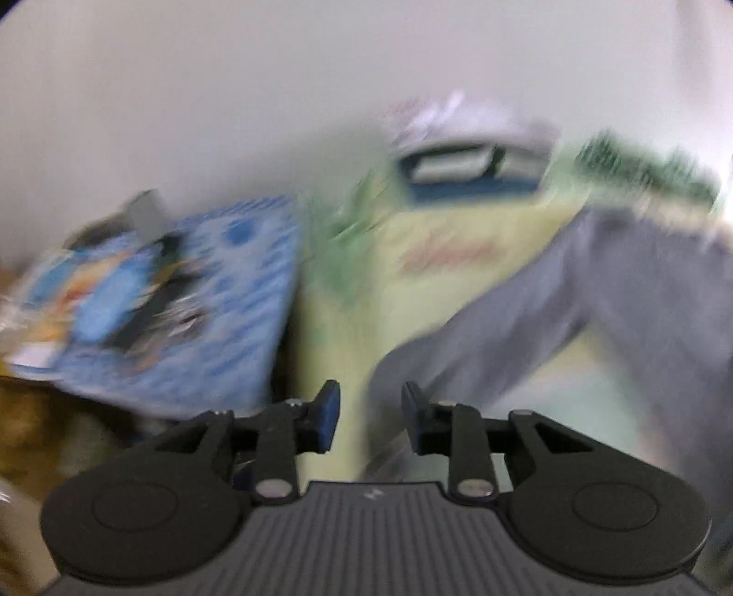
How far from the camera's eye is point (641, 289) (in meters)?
0.300

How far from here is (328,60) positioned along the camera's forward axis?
20.93 inches

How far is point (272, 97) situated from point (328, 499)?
0.694m

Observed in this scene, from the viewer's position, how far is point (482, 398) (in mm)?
246

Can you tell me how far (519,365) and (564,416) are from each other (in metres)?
0.059

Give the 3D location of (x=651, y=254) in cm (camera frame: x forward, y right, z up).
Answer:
(34.3, 38.6, 6.3)

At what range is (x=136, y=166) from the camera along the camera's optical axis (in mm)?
618

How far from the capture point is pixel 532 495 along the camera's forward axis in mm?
52

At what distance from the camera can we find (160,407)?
32.7cm

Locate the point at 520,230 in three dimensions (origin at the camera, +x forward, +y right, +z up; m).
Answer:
(0.423, 0.207, 0.092)

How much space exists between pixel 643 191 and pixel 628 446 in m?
0.578

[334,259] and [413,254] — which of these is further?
[334,259]

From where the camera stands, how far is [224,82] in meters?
0.537

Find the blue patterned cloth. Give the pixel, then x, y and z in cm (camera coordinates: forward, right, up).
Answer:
(237, 317), at (38.4, -15.3, -2.3)

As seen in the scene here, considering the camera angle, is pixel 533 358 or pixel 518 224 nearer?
pixel 533 358

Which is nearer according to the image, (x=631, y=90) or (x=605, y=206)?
(x=605, y=206)

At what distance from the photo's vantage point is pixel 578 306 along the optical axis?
0.294m

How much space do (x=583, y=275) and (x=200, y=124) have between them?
724mm
